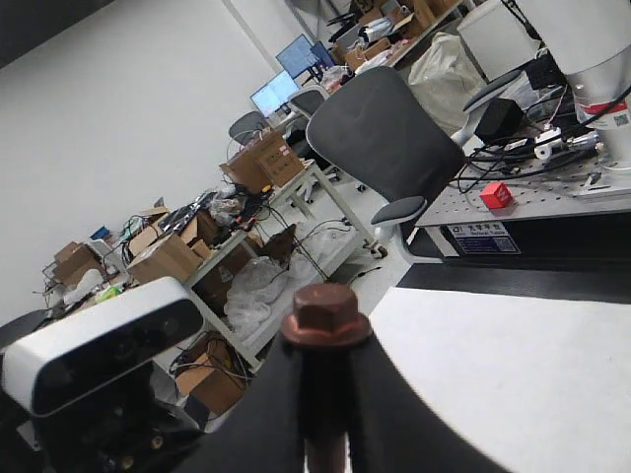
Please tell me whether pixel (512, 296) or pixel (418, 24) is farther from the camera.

pixel (418, 24)

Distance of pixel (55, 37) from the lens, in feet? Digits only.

7.3

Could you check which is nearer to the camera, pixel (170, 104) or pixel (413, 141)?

pixel (413, 141)

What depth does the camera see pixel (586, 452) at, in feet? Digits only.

1.4

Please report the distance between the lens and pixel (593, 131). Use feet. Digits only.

2.1

